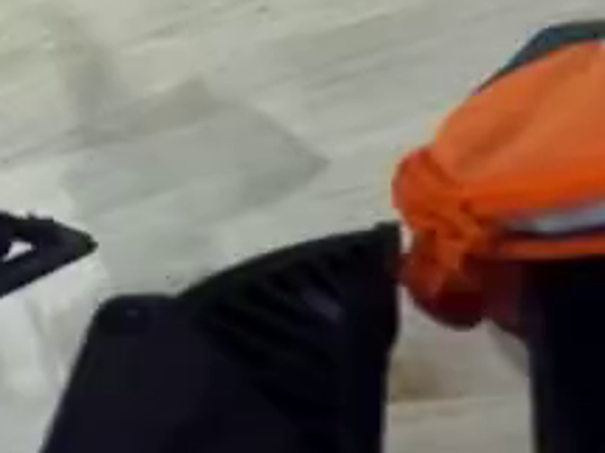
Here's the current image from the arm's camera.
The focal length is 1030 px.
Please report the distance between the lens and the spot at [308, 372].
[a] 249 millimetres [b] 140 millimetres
b
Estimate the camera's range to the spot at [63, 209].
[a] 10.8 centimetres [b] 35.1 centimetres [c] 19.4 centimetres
b
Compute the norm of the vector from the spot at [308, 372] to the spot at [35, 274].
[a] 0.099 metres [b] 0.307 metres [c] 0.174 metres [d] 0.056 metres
a
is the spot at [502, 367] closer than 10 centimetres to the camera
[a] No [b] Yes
a
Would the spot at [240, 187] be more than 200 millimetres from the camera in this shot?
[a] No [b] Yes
b
